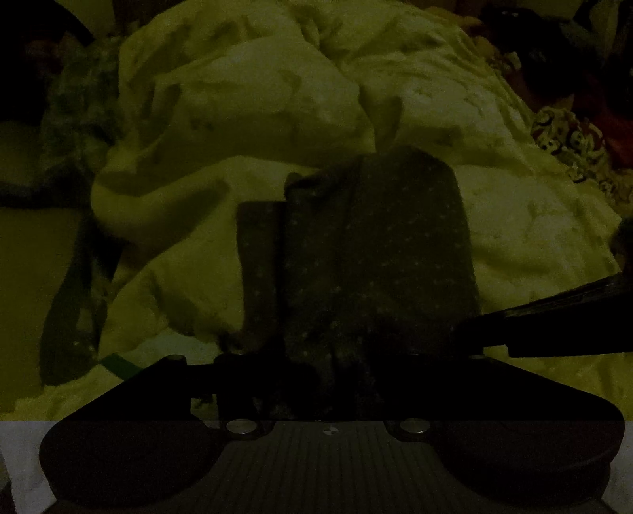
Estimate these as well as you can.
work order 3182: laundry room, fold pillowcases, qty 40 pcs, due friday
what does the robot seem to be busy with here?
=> folding or picking up clothes
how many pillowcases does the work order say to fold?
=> 40 pcs
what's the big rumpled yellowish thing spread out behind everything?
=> a bedcover
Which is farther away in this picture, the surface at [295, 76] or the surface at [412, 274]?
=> surface at [295, 76]
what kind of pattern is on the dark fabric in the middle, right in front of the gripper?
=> small light specks
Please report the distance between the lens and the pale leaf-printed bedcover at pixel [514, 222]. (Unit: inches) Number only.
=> 9.1
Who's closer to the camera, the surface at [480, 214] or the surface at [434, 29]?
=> surface at [480, 214]
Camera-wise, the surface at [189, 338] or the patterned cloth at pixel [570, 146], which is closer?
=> surface at [189, 338]
